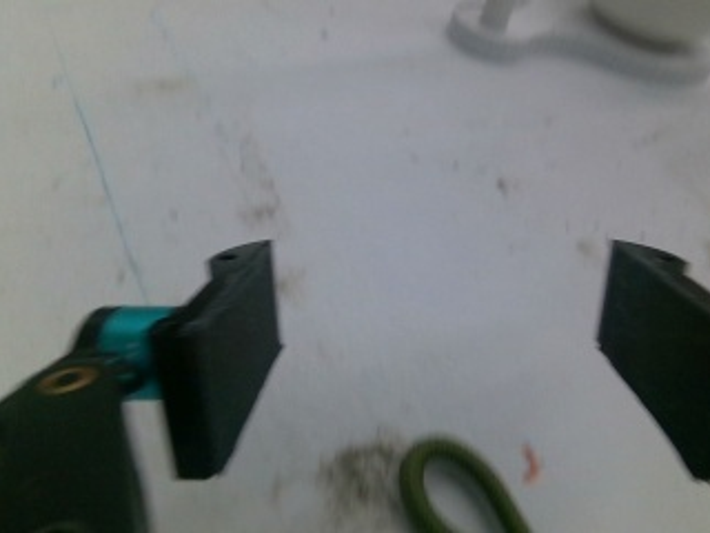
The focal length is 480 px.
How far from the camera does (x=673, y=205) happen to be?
0.252m

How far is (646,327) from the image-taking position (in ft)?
0.281

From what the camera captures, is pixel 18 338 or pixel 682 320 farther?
pixel 18 338

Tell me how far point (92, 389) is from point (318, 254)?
0.134 meters

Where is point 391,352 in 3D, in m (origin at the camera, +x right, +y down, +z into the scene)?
(0.013, 0.031, 0.173)

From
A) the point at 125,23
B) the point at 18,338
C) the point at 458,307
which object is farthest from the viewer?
the point at 125,23

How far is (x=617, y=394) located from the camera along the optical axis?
0.572 feet

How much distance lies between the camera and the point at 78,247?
183mm

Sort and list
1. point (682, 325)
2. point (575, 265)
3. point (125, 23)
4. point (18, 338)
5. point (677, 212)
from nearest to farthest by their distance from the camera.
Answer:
point (682, 325) → point (18, 338) → point (575, 265) → point (677, 212) → point (125, 23)

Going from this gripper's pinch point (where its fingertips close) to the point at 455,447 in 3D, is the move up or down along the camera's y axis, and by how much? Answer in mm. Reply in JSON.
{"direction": "down", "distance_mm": 50}

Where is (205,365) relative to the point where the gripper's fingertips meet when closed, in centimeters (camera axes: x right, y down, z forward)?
(-4.2, 0.7, -3.7)

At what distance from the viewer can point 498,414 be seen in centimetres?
16.3

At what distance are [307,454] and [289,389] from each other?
2.2 cm

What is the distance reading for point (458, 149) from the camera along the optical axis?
0.832 feet

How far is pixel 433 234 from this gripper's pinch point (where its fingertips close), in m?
0.104

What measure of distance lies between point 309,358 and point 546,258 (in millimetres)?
118

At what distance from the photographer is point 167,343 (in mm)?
74

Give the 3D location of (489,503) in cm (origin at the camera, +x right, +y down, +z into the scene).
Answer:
(4.1, 7.3, 14.4)

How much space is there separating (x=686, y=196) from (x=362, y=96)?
0.635 feet

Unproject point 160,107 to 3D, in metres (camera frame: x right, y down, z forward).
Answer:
(-0.092, -0.076, 0.239)

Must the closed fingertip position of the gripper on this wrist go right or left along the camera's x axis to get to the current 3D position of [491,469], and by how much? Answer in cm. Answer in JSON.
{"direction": "right", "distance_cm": 2.3}

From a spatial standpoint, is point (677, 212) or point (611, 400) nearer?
point (611, 400)

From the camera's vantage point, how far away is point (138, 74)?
25.3 centimetres

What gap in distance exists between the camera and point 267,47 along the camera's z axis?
287 mm

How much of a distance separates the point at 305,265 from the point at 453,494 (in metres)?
0.098

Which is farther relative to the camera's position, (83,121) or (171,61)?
(171,61)

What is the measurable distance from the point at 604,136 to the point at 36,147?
297 millimetres
